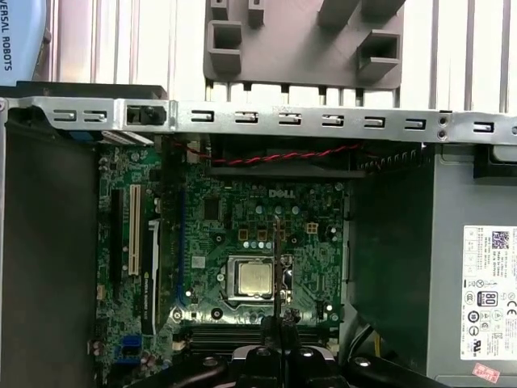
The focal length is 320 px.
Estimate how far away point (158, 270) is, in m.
0.248
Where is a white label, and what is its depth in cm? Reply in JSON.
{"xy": [489, 286], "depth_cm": 18.3}
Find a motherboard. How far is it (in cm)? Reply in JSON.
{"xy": [187, 236], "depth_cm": 31.9}
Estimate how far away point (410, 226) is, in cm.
20.7
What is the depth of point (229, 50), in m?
0.289
